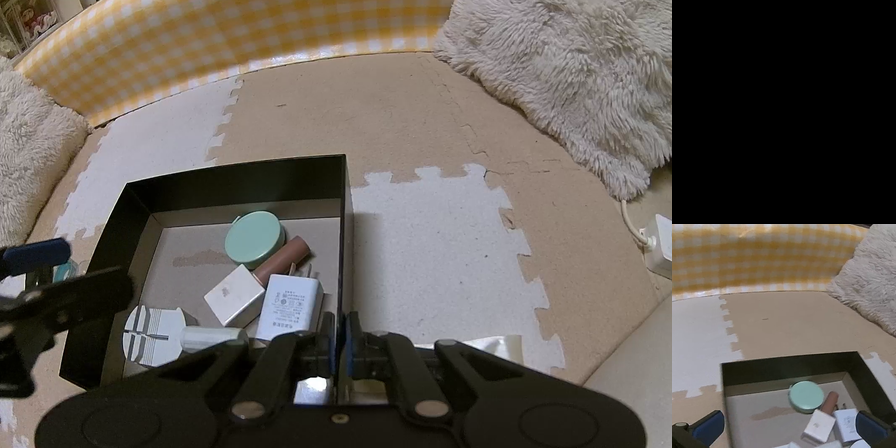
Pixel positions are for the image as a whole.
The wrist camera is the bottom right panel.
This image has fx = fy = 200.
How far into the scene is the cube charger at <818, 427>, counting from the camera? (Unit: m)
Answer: 0.239 meters
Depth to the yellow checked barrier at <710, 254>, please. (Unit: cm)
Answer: 36.4 centimeters
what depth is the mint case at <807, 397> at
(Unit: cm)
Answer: 27.7 centimeters
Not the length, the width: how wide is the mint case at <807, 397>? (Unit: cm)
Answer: 5.1 centimeters
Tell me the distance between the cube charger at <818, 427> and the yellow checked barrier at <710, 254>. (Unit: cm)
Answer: 40.5 centimeters
